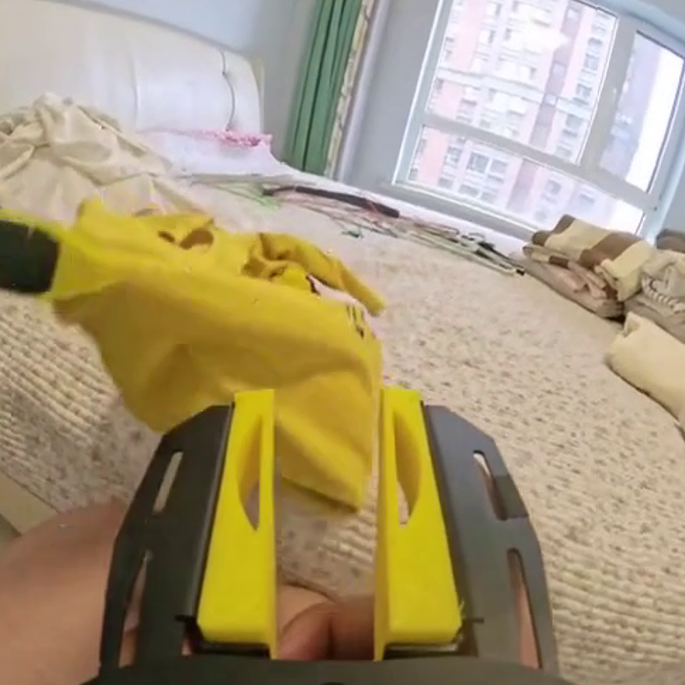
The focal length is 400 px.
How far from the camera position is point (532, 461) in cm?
35.7

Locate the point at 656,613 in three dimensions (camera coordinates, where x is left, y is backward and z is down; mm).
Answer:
(-289, -232, 229)

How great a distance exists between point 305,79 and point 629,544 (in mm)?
3021

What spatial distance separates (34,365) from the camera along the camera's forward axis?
1.136ft

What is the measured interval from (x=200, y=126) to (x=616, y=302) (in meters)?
1.793

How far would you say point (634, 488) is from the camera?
1.185 feet

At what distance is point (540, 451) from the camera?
0.377 m

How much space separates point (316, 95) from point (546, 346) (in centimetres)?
256.5

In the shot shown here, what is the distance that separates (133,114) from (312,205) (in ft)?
2.568

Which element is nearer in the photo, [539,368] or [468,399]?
[468,399]

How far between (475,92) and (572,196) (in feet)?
3.528

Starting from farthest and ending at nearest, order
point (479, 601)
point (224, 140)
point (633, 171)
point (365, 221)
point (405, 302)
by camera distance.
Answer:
point (633, 171) > point (224, 140) > point (365, 221) > point (405, 302) > point (479, 601)

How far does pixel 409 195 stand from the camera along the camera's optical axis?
2.841 m

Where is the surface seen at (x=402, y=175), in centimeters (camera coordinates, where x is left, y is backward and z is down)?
(-45.3, -289.5, -127.6)

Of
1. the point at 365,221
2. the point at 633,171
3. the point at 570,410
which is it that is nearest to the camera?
the point at 570,410

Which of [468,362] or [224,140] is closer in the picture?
[468,362]

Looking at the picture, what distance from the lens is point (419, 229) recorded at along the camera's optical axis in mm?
1354

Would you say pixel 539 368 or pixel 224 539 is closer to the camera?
pixel 224 539

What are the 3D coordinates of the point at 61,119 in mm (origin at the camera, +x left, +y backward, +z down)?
(490, -547, -418)

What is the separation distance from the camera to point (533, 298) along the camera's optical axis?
3.225ft

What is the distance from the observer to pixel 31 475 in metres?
0.343

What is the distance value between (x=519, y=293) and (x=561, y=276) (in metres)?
0.261

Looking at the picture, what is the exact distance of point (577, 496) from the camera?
0.324 meters
